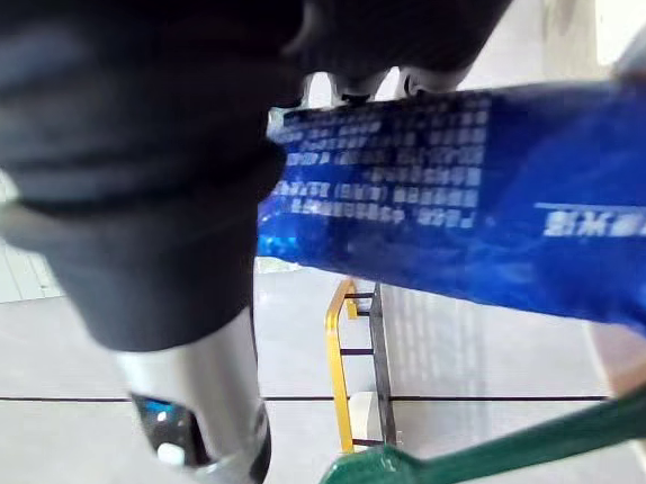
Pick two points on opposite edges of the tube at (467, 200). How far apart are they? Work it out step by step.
Actual span ≈ 5.1 cm
Edges: (464, 299), (471, 90)
Span in pixels = sqrt((471 - 464)^2 + (299 - 90)^2) = 209 px
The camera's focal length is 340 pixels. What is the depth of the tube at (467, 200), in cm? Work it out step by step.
Depth = focal length * actual span / span in pixels = 340 * 5.1 / 209 = 8.3 cm
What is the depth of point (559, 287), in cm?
7.1
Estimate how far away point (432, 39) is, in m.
0.073
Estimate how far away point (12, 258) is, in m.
0.483
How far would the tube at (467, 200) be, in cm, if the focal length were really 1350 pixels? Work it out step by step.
Depth = focal length * actual span / span in pixels = 1350 * 5.1 / 209 = 32.9 cm
